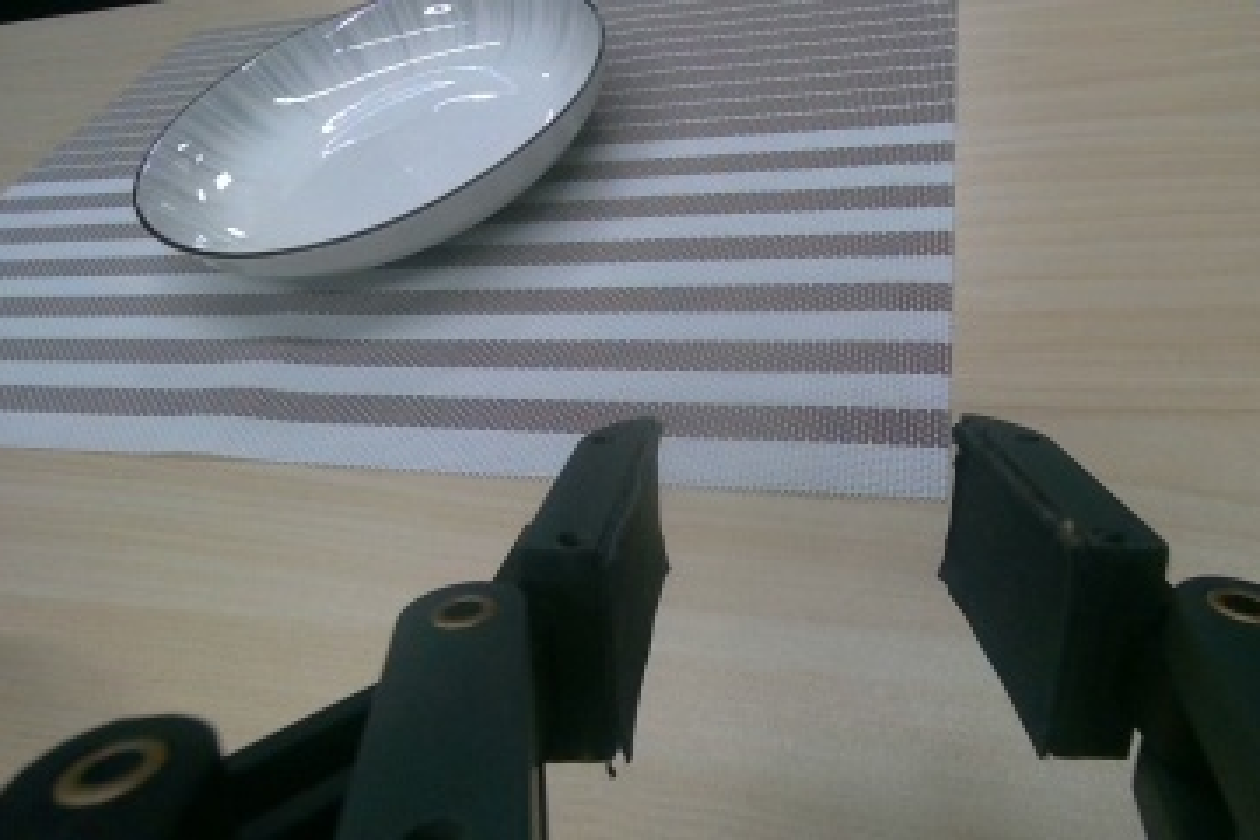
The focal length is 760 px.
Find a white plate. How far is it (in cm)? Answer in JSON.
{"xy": [369, 138], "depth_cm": 32.9}
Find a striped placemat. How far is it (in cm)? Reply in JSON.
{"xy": [705, 288], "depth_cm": 23.6}
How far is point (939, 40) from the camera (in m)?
0.298
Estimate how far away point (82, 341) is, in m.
0.281
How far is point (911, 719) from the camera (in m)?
0.150
